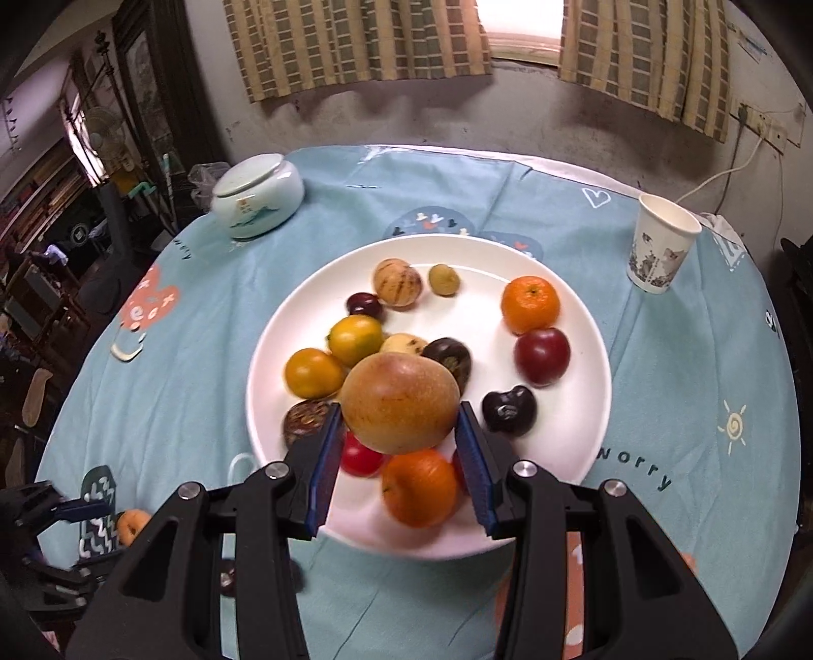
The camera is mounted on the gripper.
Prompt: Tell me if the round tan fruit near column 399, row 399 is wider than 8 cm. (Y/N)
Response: N

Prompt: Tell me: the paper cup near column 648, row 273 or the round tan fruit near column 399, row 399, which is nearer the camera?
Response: the round tan fruit

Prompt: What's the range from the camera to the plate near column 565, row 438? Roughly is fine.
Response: 17 cm

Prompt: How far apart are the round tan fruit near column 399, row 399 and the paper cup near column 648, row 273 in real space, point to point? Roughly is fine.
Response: 28 cm

